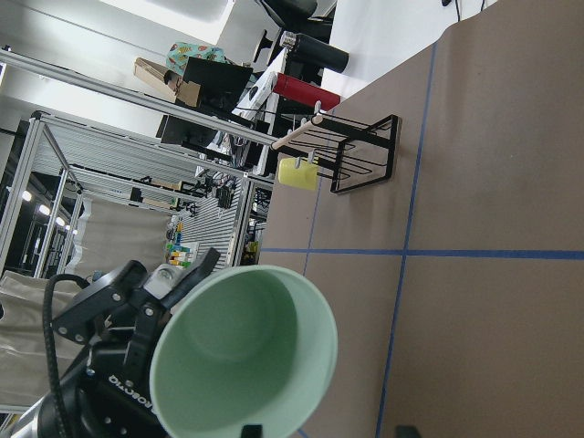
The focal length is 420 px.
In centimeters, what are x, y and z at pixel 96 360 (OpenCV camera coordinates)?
(-13.8, 10.1, 29.5)

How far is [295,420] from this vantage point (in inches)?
10.60

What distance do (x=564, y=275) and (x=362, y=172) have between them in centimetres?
50.8

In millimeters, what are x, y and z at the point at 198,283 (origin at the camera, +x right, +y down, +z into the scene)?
(-62, 43, 277)

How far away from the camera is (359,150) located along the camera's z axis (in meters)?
0.959

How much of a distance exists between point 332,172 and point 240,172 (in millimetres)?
1066

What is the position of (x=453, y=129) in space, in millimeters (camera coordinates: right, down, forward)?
(262, -143, 681)

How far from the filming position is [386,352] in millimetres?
713

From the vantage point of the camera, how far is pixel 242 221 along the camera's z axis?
80.33 inches

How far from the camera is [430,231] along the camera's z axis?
0.681m

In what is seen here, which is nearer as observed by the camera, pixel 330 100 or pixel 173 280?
pixel 173 280

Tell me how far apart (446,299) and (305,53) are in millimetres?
1018

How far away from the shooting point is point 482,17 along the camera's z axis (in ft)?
2.216

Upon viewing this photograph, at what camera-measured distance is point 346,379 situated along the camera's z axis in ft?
2.650

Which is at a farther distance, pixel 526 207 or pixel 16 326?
pixel 16 326

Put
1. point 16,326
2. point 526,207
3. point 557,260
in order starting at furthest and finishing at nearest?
point 16,326, point 526,207, point 557,260

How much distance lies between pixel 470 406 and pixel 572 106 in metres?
0.389

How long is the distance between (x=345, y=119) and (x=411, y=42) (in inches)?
10.13

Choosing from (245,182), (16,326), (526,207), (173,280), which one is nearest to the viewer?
(173,280)

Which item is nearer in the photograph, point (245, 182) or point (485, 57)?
point (485, 57)

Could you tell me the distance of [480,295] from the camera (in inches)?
22.00

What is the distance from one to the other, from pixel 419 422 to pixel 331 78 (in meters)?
1.197

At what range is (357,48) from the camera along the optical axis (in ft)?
4.448
